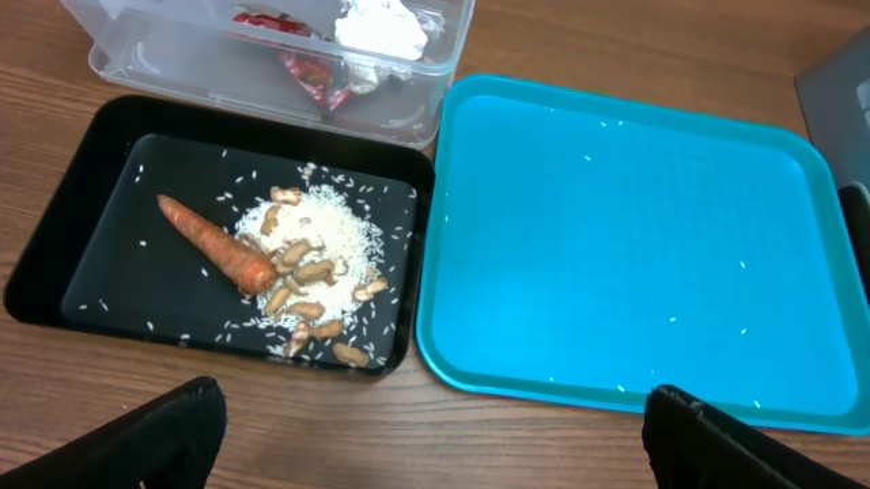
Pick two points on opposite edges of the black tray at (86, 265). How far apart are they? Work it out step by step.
True span ≈ 18.6 cm
Edge pixels: (203, 348), (239, 115)
Span in pixels = √((239 − 203)² + (348 − 115)²) = 236 px
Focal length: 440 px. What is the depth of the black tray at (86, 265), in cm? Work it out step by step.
Depth = focal length × true span ÷ span in pixels = 440 × 18.6 ÷ 236 = 34.7 cm
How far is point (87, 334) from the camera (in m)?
0.317
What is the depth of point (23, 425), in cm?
29.2
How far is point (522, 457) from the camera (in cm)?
33.0
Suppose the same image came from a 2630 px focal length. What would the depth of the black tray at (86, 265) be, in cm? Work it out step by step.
Depth = focal length × true span ÷ span in pixels = 2630 × 18.6 ÷ 236 = 207.3 cm
